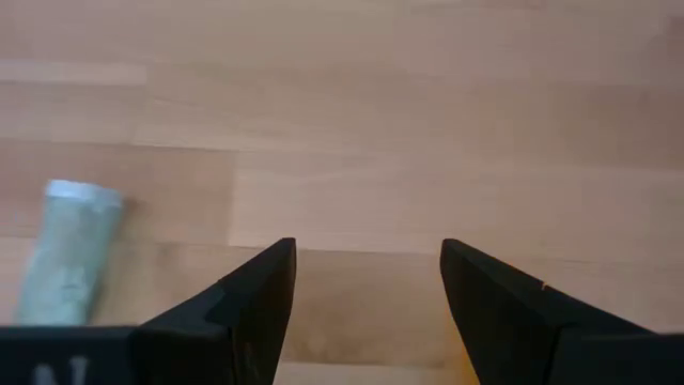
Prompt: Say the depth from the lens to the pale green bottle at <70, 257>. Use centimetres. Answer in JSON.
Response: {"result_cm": 14.5}

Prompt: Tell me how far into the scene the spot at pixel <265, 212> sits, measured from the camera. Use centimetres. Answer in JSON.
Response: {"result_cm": 16.4}

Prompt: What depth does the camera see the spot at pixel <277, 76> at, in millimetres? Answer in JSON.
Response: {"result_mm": 182}

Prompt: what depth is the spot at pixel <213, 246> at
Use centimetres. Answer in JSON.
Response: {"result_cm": 16.0}

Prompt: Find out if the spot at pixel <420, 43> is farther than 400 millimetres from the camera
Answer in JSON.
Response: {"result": false}

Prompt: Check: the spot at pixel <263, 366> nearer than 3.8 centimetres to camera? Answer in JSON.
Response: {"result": false}

